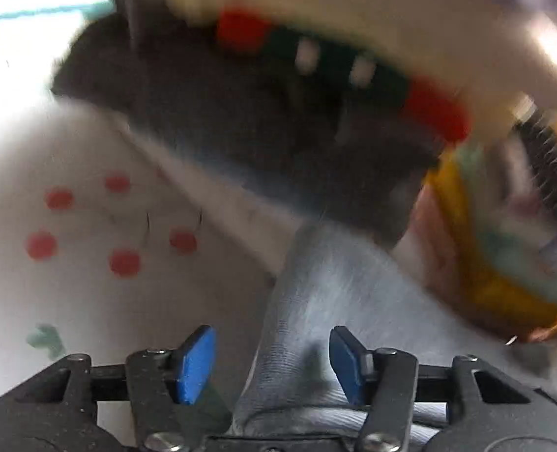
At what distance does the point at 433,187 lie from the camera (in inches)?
13.61

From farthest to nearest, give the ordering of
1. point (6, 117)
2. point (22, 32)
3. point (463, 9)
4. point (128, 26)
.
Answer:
point (22, 32)
point (6, 117)
point (128, 26)
point (463, 9)

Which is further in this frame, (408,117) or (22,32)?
(22,32)

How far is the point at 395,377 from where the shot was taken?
0.083 meters

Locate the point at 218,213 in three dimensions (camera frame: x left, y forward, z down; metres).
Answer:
(0.050, 0.301, -0.011)

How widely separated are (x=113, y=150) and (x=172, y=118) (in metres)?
0.116

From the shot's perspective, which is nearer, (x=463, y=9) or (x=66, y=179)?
(x=463, y=9)

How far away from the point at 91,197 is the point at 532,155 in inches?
13.59

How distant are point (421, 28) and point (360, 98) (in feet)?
0.185

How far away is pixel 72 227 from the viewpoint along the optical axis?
9.35 inches

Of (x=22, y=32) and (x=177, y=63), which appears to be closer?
(x=177, y=63)

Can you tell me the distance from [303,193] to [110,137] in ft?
0.640

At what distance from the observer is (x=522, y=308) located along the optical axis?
270mm

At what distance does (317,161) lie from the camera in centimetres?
21.4

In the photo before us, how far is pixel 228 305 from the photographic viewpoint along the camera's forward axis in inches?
10.29

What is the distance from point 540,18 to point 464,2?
0.052 metres

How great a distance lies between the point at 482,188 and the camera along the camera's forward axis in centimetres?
27.1

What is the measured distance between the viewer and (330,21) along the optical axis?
0.601 ft

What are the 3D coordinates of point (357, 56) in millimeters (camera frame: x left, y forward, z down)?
(-46, 195, -100)

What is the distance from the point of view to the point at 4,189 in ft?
0.736

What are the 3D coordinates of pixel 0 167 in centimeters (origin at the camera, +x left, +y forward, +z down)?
(22.5, 23.2, -5.2)

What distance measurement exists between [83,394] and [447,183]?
0.345 metres

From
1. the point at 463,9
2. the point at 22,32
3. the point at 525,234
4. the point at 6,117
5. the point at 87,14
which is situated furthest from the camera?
the point at 87,14
